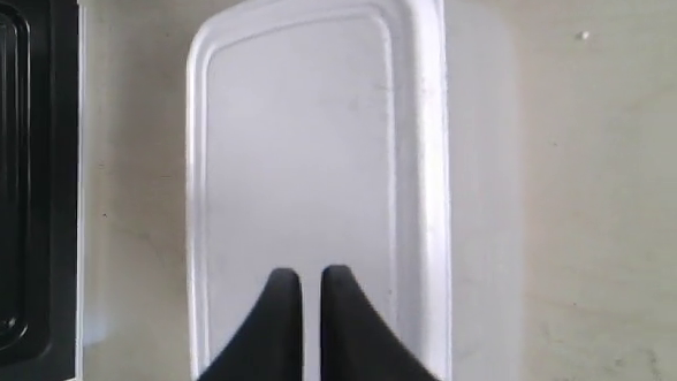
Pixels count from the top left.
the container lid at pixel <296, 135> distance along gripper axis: 9.7 cm
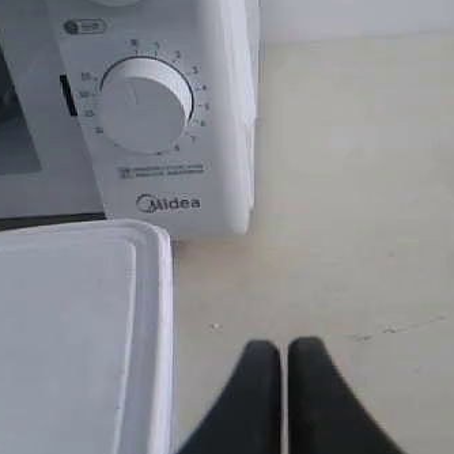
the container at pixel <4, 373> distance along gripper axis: 13.2 cm
